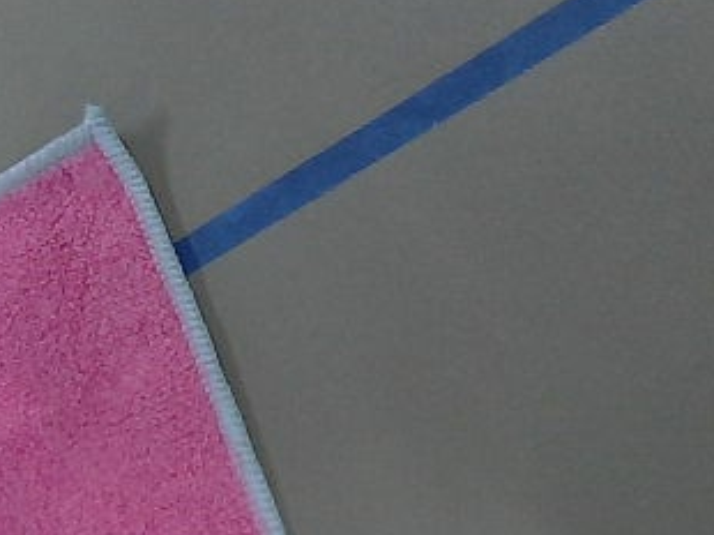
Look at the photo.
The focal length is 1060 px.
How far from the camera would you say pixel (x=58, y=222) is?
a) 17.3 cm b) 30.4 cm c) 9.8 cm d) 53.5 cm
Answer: b
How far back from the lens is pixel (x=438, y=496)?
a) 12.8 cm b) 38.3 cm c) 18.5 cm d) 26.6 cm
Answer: d
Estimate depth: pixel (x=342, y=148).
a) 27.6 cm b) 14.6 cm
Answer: a
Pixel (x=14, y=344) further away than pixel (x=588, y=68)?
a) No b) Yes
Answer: b
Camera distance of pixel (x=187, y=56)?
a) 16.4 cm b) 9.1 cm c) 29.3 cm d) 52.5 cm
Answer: c
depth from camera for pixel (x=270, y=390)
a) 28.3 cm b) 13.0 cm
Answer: a
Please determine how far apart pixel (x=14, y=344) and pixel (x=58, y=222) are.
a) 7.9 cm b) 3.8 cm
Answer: b
